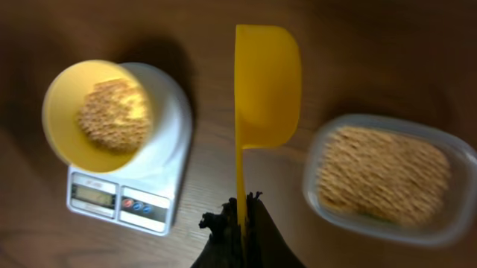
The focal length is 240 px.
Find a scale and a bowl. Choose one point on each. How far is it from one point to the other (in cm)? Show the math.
Scale: pixel (127, 196), depth ~ 32.5 cm
Bowl: pixel (440, 233), depth ~ 24.7 cm
Offset across the image ~ 35.8 cm
Depth offset = 32.5 - 24.7 = 7.8 cm
Total distance = sqrt(offset across the image**2 + depth offset**2) = sqrt(35.8**2 + 7.8**2) = 36.6 cm
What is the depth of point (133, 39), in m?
0.32
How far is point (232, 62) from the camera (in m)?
0.32
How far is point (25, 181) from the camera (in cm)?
35.6
